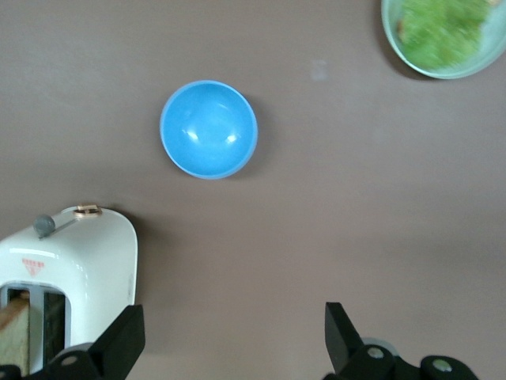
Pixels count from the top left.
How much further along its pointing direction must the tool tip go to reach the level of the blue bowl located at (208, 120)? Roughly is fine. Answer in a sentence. The forward offset of the blue bowl located at (208, 120) from the gripper's fingertips along the gripper's axis is 32 cm.
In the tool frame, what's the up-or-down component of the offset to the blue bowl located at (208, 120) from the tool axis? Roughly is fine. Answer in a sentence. In end-effector coordinates, the vertical delta from the gripper's pointing axis to the blue bowl located at (208, 120) is 15 cm up.
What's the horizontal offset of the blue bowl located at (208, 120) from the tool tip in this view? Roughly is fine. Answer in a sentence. I need to move sideways to line up with the blue bowl located at (208, 120), and the move is 6 cm left.
